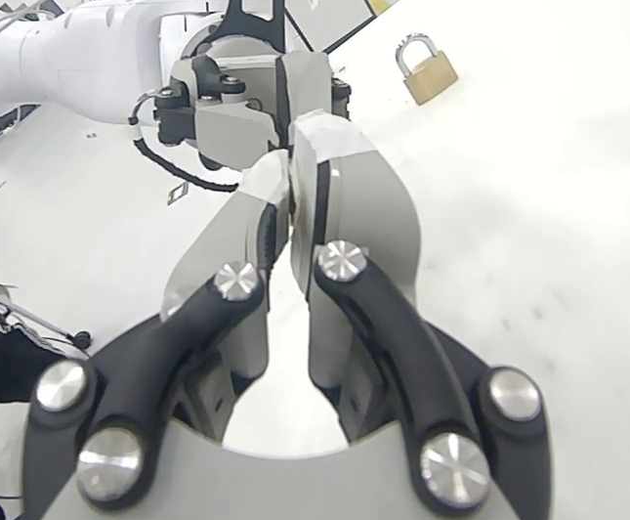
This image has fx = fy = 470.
- nearer to lens (the point at (221, 237) / the point at (521, 235)): The point at (221, 237)
- the point at (133, 388) camera range: 7.2 cm
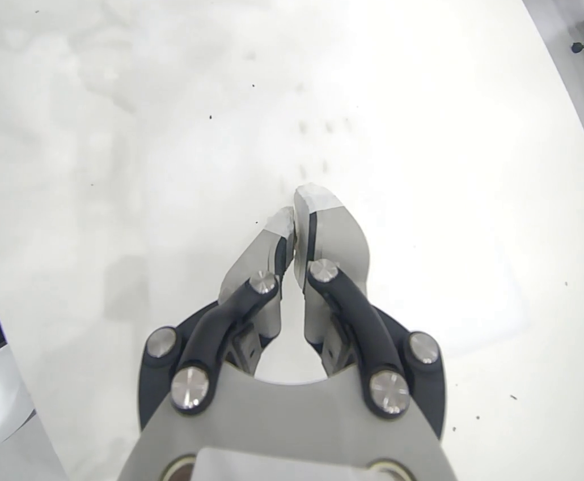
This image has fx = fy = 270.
- nearer to lens (the point at (383, 160) / the point at (330, 242)): The point at (330, 242)
- the point at (386, 378) camera range: 6.6 cm
